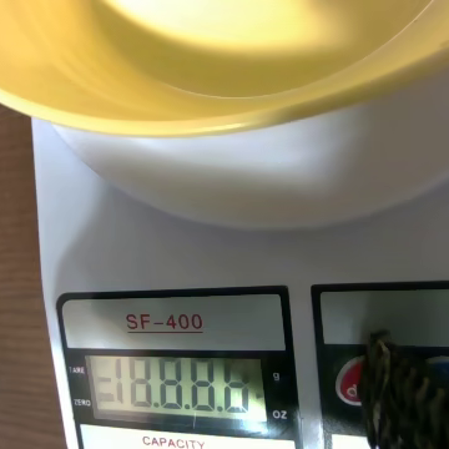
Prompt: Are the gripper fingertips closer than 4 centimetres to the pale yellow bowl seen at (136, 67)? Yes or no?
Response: no

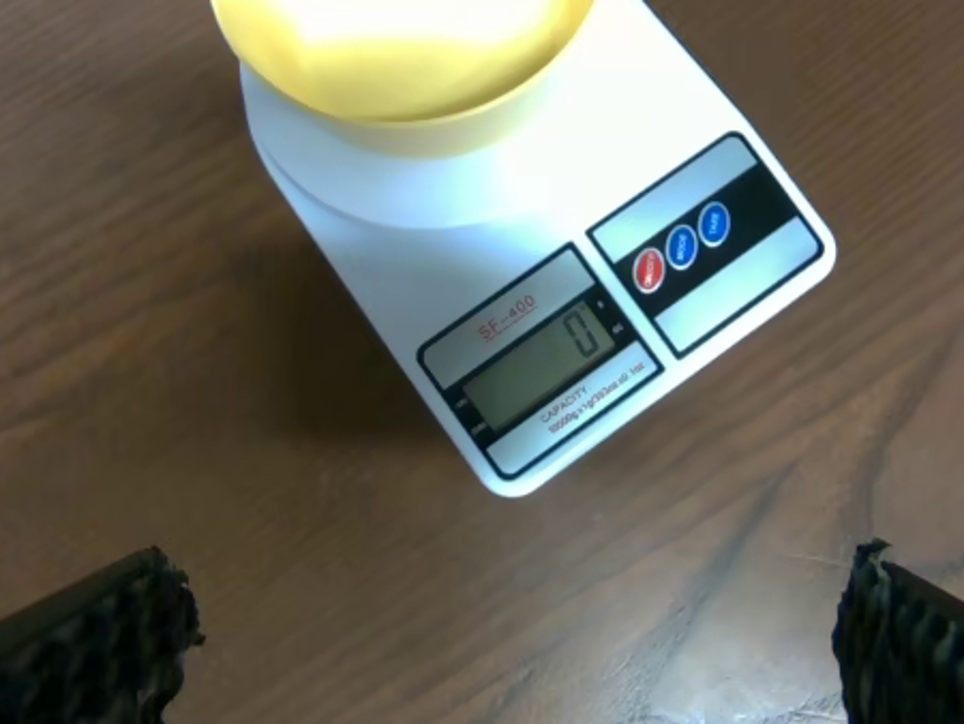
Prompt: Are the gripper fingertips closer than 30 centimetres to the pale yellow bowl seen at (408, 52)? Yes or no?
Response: yes

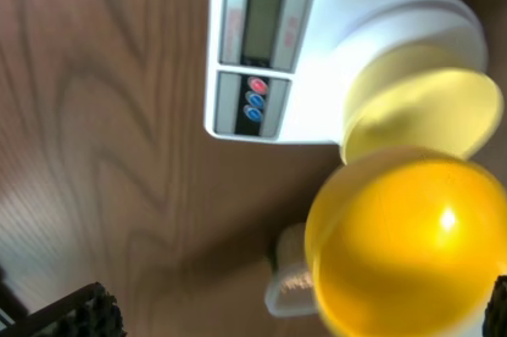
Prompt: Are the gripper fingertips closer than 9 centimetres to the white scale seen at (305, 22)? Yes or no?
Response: no

